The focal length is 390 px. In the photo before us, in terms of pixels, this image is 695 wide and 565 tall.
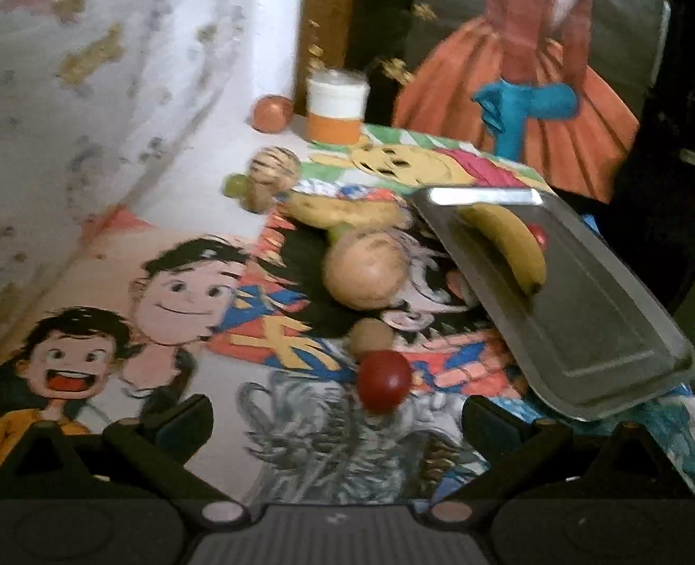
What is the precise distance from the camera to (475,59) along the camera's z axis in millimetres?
682

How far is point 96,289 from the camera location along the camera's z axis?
232 mm

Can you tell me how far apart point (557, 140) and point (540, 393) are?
769 millimetres

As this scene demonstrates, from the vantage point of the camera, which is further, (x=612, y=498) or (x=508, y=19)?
(x=508, y=19)

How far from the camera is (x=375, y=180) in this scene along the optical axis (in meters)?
0.445

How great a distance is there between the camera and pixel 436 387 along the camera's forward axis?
0.696 ft

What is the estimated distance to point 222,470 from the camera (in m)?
0.152

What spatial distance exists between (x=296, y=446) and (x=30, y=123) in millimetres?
221

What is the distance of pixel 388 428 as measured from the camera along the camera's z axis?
18.6 cm

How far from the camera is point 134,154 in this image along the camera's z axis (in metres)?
0.275

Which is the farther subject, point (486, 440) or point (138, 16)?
point (138, 16)

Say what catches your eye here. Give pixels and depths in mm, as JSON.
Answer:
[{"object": "reddish-orange fruit", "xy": [272, 114], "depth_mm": 520}, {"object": "large pale round fruit", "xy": [364, 270], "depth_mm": 228}, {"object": "red round fruit", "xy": [384, 380], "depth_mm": 184}, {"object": "steel tray", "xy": [597, 318], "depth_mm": 281}, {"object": "yellow banana", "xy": [513, 244], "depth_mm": 305}, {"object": "white-and-orange jar", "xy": [338, 107], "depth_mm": 485}]

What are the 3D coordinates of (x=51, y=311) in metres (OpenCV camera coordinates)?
(-0.194, 0.017, 0.203)

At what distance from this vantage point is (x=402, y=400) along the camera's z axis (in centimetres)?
18.9

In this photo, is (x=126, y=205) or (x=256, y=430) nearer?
(x=256, y=430)

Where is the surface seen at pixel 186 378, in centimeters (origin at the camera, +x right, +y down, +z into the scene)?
(-8.6, 5.1, 19.3)

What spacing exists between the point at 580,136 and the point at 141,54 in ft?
2.862

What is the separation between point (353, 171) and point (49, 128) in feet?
1.131
